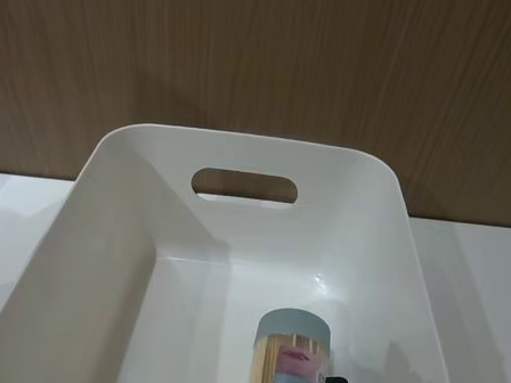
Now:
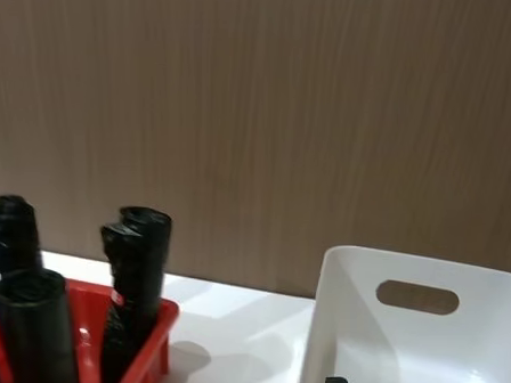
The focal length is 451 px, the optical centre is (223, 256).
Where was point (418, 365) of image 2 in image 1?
[253, 271]
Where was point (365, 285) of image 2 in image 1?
[175, 176]
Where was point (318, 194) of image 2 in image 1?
[113, 42]
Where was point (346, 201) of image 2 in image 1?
[153, 50]
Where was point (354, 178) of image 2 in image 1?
[157, 14]
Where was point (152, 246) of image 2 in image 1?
out of view
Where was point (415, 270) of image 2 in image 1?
[236, 153]
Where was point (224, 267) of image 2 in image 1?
[21, 154]
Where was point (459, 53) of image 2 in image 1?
out of view
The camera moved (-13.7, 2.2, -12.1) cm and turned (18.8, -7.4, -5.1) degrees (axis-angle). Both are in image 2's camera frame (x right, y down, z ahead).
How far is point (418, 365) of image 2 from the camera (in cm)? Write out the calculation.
Same point in image 1: (253, 271)
Lens distortion: small
With the camera's turn undone = (253, 271) rotated by (-18.8, 7.4, 5.1) degrees = (308, 434)
Parallax in x = 308 − 418 = -110 px
Pixels from centre = 308 − 223 = 85 px
Depth = (focal length × move right − pixels from centre × move ahead) ÷ parallax = (451 × (-13.7) − 85 × (-12.1)) ÷ (-110) = (-6178.7 − (-1028.5)) ÷ (-110) = -5150.2 ÷ (-110) = 46.8 cm
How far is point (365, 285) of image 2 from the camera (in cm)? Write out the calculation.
Same point in image 1: (175, 176)
Lens distortion: small
With the camera's turn undone = (175, 176) rotated by (-18.8, 7.4, 5.1) degrees = (235, 324)
Parallax in x = 235 − 365 = -130 px
Pixels from centre = 235 − 223 = 12 px
Depth = (focal length × move right − pixels from centre × move ahead) ÷ parallax = (451 × (-13.7) − 12 × (-12.1)) ÷ (-130) = (-6178.7 − (-145.2)) ÷ (-130) = -6033.5 ÷ (-130) = 46.4 cm
